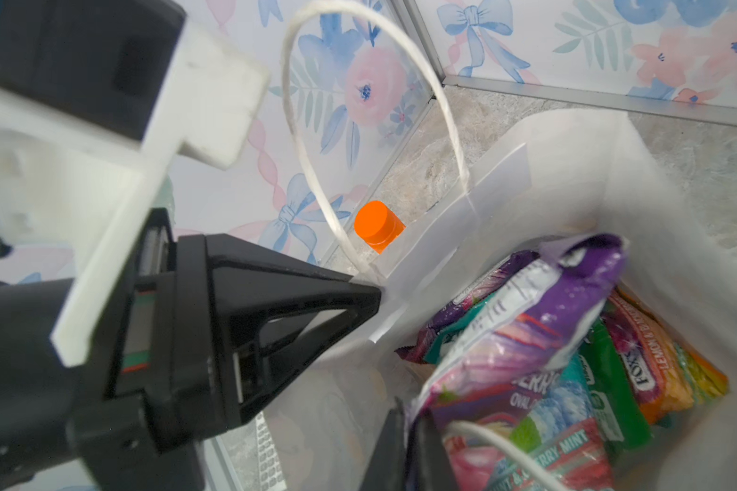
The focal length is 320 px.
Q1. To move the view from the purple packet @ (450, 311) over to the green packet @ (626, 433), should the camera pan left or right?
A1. right

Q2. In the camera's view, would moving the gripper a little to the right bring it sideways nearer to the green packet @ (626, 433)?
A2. yes

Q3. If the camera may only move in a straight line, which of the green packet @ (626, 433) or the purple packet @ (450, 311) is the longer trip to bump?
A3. the purple packet

